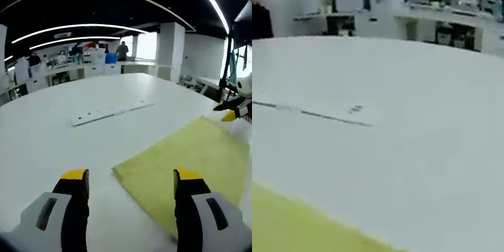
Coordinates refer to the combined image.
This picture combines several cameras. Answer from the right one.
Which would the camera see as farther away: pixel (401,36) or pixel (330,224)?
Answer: It would be pixel (401,36).
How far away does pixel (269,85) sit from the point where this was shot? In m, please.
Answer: It's roughly 0.478 m from the lens.
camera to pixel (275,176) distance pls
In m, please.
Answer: It's about 0.239 m away.
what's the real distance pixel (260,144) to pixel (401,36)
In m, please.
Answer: They're about 2.203 m apart.
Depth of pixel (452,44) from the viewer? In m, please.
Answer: It's roughly 4.356 m from the lens.
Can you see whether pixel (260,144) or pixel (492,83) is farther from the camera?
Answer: Pixel (492,83) is more distant.
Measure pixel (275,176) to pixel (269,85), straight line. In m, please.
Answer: Somewhere around 0.301 m.
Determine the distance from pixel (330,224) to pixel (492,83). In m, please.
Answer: They're about 0.479 m apart.
